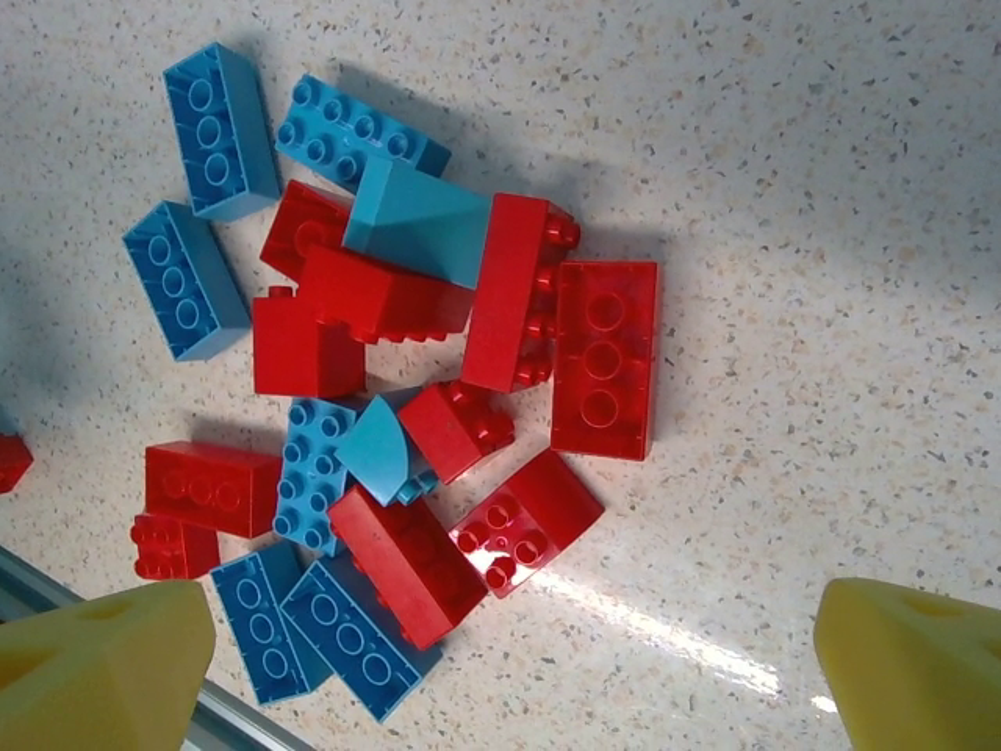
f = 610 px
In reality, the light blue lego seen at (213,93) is 37 mm wide.
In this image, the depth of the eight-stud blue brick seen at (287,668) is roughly 261 mm.
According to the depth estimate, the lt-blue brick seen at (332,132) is 234 mm from the camera.
